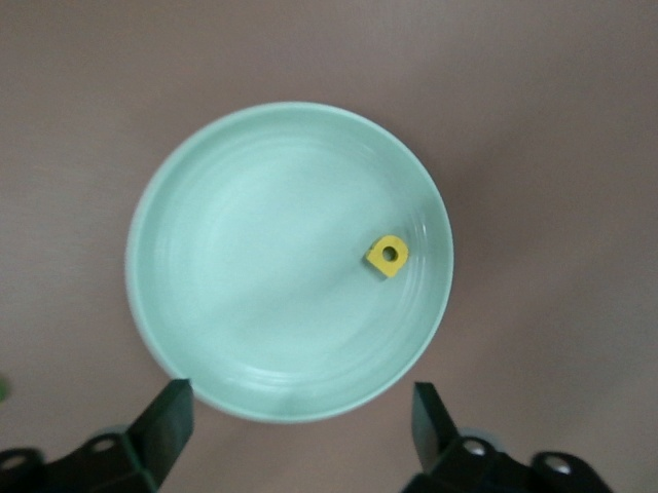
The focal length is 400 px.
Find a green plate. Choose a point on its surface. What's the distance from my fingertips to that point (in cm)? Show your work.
Where the fingertips would meet: pixel (305, 392), depth: about 16.4 cm
Green plate: pixel (206, 308), depth: about 25.4 cm
Forward = object depth - fingertip depth = 25.4 - 16.4 = 9.0 cm
Right of the fingertips: about -7.0 cm
Down from the fingertips: about -2.1 cm
Distance = sqrt(forward^2 + right^2 + down^2) = sqrt(9.0^2 + (-7.0)^2 + (-2.1)^2) = 11.6 cm
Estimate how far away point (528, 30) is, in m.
0.270
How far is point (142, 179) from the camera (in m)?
0.244
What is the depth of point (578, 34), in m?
0.276
